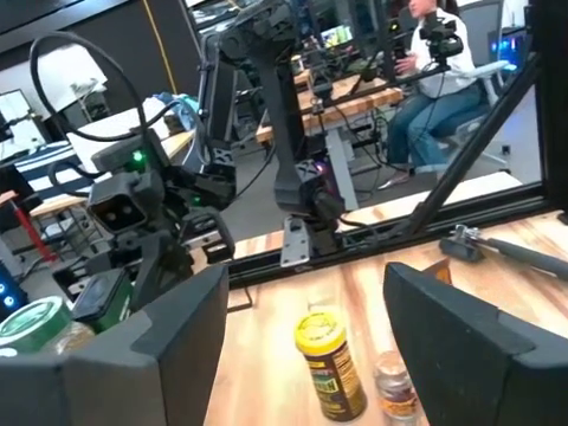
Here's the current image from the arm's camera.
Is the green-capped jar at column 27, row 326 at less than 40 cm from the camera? yep
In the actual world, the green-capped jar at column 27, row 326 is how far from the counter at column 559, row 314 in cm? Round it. around 50 cm
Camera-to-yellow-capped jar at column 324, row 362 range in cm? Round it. around 35 cm
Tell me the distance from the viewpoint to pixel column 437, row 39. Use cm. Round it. around 194 cm
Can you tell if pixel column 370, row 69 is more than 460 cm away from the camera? nope
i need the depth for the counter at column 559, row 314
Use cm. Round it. around 42 cm
